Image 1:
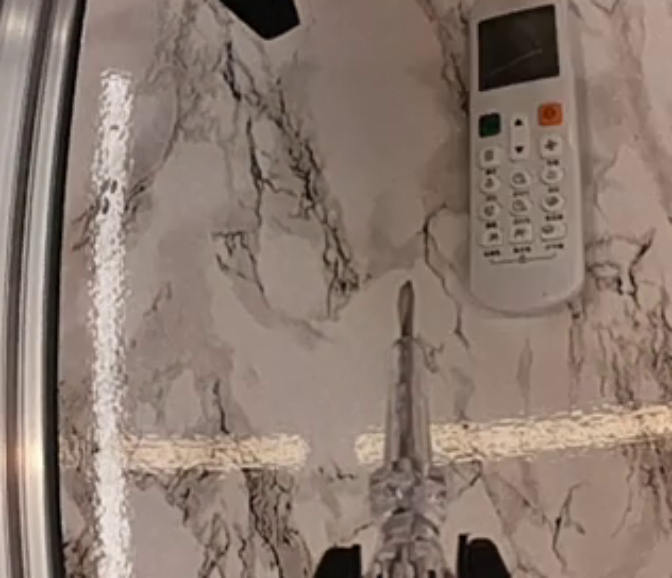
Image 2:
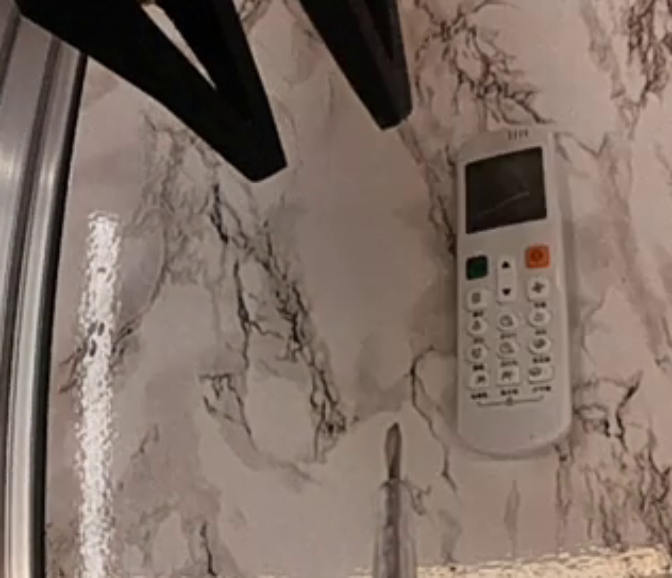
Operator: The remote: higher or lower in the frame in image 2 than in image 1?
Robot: Lower
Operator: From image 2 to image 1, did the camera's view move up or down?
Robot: Down
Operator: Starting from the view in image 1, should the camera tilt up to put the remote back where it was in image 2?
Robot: Yes
